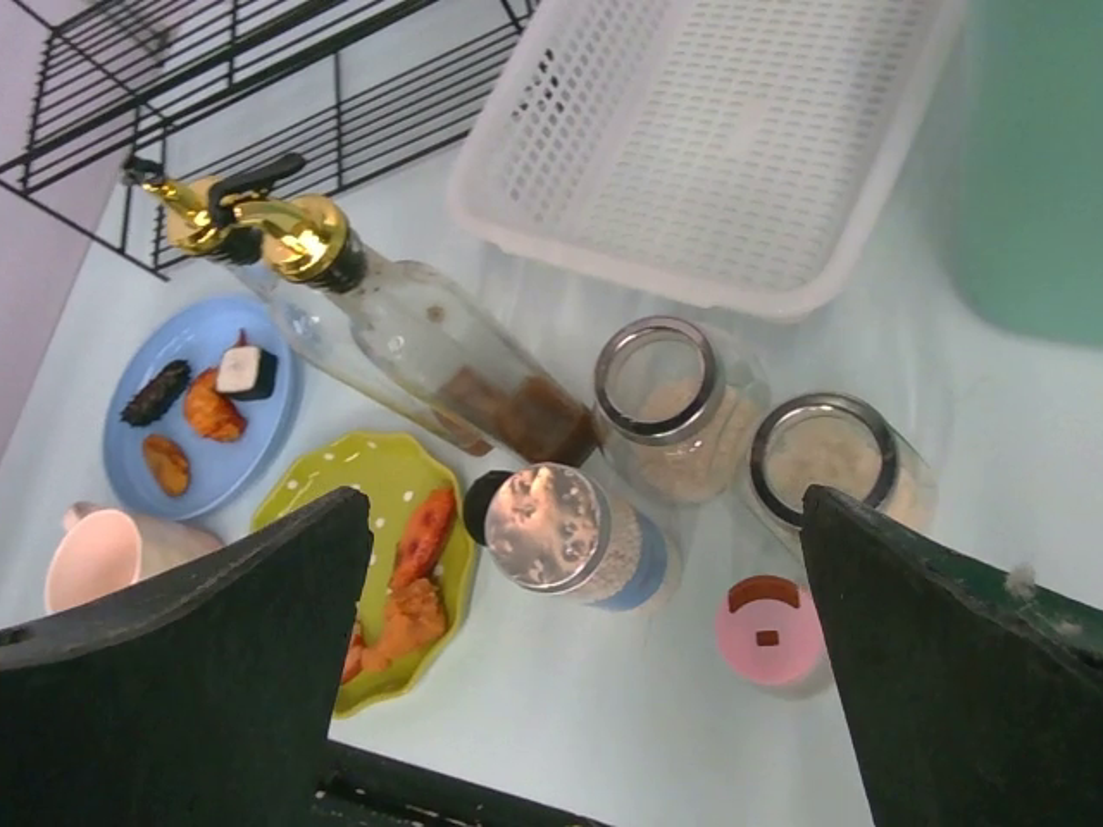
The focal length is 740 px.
gripper opening for the metal jar lid @ (x=654, y=431): 6.6 cm.
proximity winner the silver-lidded jar @ (x=679, y=379) vs the blue plate @ (x=202, y=328): The silver-lidded jar.
the metal jar lid @ (x=654, y=431) vs the green plate @ (x=380, y=464) closest: The metal jar lid.
direct distance the metal jar lid @ (x=654, y=431)–the green plate @ (x=380, y=464): 25.1 cm.
